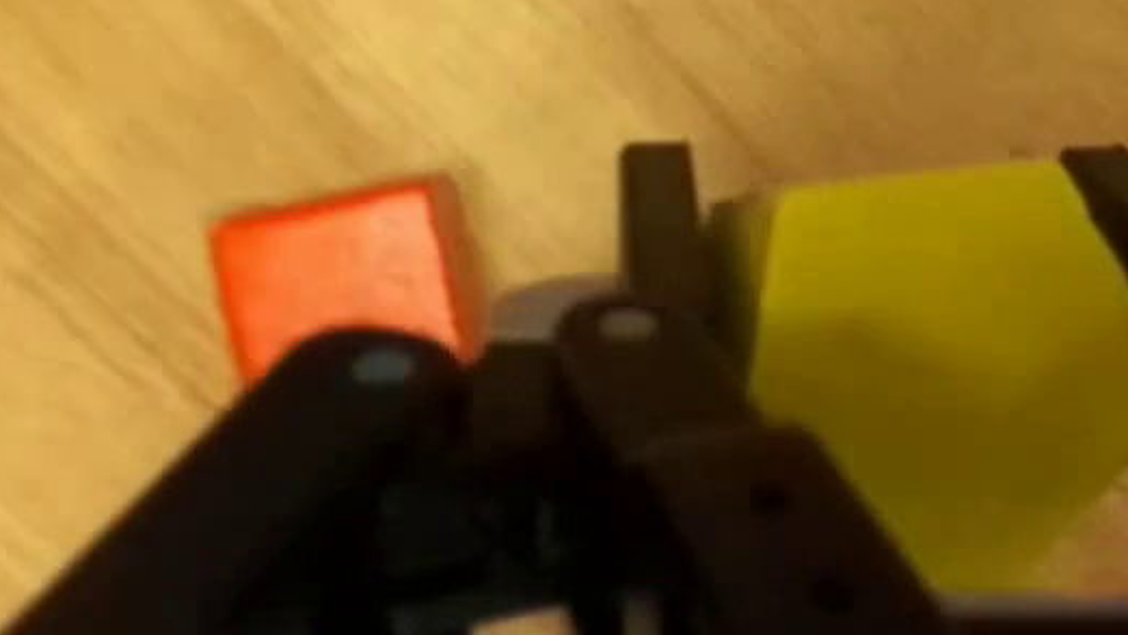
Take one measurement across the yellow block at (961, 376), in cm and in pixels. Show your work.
True size ≈ 3.7 cm
Endpoints: (852, 181), (1053, 538)
Size in the image = sqrt((1053 - 852)^2 + (538 - 181)^2) = 410 px
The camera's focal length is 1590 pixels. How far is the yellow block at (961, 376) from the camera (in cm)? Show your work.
Depth = focal length * true size / size in the image = 1590 * 3.7 / 410 = 14.3 cm
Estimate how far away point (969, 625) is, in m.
0.094
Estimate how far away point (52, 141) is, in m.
0.283
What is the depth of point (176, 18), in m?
0.282
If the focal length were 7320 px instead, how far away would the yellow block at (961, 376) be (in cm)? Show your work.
Depth = focal length * true size / size in the image = 7320 * 3.7 / 410 = 66.1 cm
